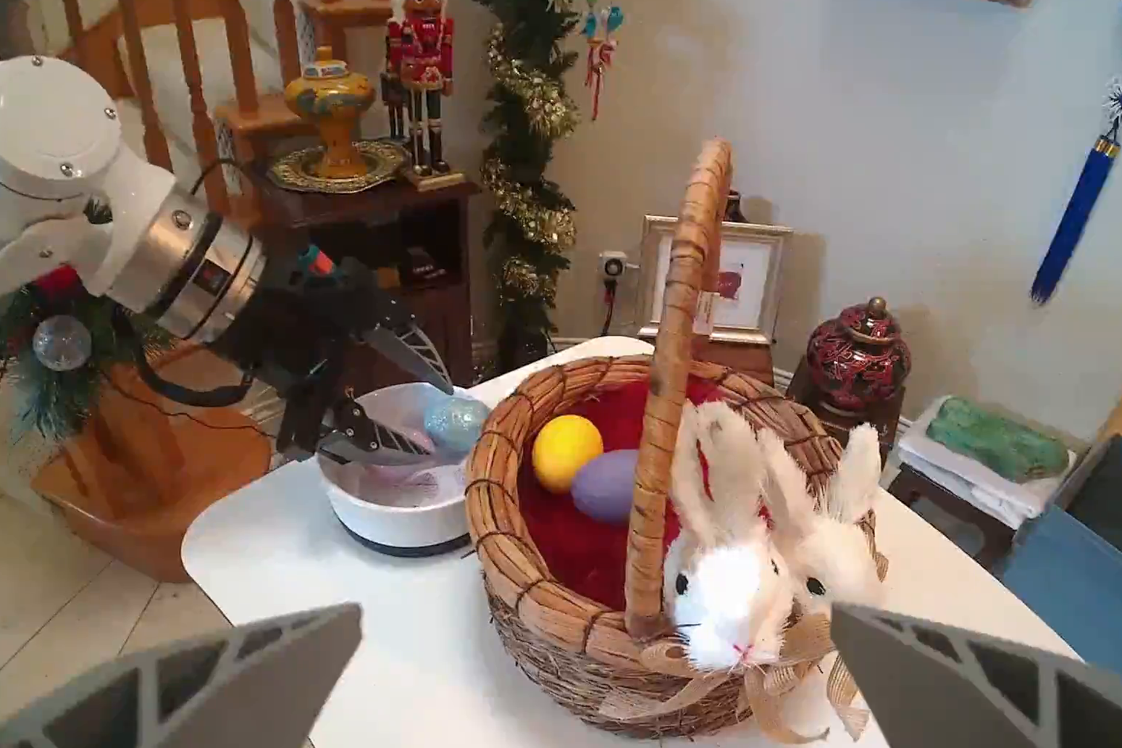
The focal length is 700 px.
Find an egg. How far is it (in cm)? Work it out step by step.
Pixel: (568, 443)
Edge pixels: (537, 479), (589, 421)
Size in the image = sqrt((589 - 537)**2 + (479 - 421)**2) = 78 px
Physical size ~ 4.6 cm
Depth = focal length * physical size / size in the image = 700 * 4.6 / 78 = 41.3 cm
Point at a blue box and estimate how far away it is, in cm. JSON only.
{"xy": [1121, 562], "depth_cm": 115.7}
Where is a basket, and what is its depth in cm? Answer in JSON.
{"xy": [613, 667], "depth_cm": 31.3}
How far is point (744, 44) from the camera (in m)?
1.384
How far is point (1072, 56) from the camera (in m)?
1.133
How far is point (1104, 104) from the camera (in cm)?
113.6
